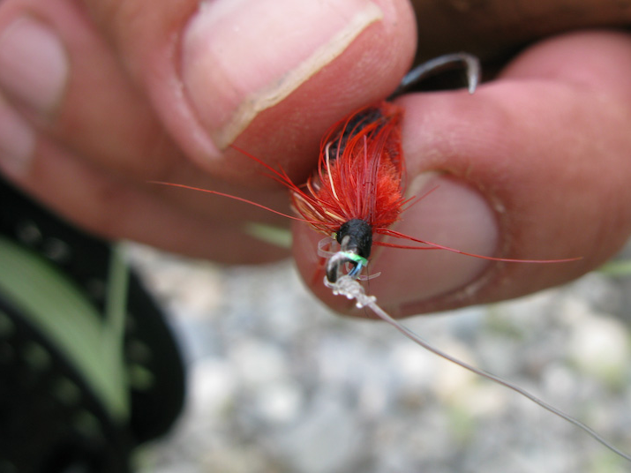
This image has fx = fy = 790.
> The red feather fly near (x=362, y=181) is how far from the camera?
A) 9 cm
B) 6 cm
B)
